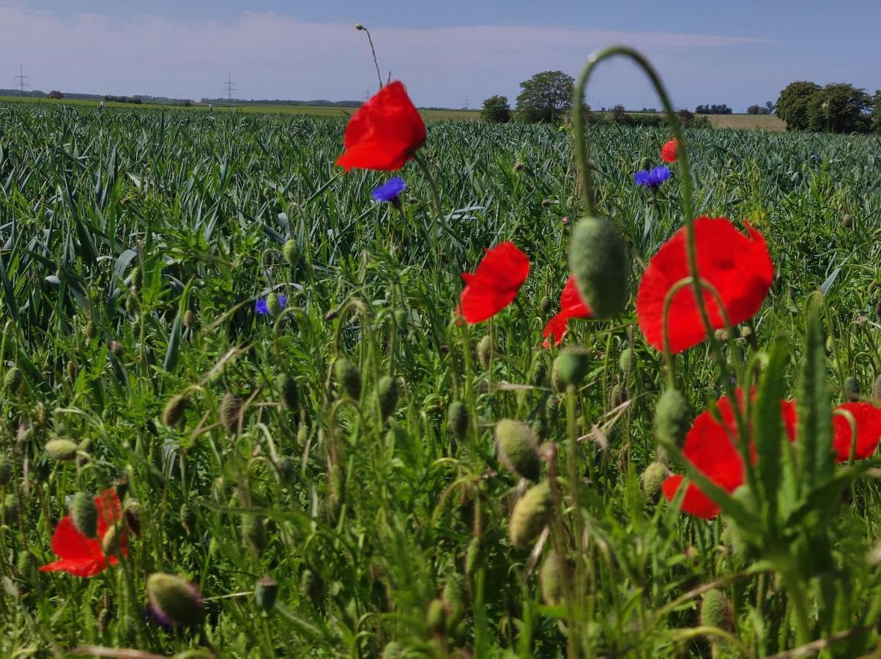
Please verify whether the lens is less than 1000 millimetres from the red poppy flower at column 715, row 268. Yes.
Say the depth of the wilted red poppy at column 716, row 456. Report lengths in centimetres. 53.4 centimetres.
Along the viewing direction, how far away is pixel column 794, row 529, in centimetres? 46.5 centimetres.
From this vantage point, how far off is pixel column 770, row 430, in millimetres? 454 millimetres.
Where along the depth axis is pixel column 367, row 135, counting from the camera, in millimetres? 712 millimetres.
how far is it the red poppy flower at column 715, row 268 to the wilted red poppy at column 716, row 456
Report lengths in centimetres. 9.6 centimetres.
